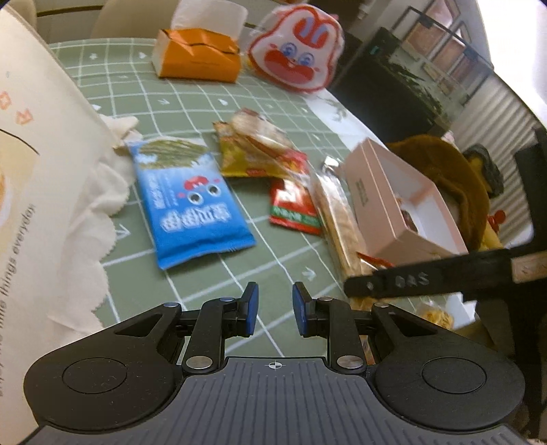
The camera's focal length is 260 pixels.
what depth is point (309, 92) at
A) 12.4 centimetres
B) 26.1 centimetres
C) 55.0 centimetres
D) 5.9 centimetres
C)
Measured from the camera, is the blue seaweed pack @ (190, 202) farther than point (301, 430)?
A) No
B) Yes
B)
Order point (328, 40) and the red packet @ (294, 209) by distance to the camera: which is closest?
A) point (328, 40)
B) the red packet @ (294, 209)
B)
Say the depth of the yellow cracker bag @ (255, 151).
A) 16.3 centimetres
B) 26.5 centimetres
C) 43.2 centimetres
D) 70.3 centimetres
B)
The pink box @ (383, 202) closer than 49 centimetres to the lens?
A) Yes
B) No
A)
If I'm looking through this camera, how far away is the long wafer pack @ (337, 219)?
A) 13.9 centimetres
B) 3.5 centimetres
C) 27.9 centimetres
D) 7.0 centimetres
C)
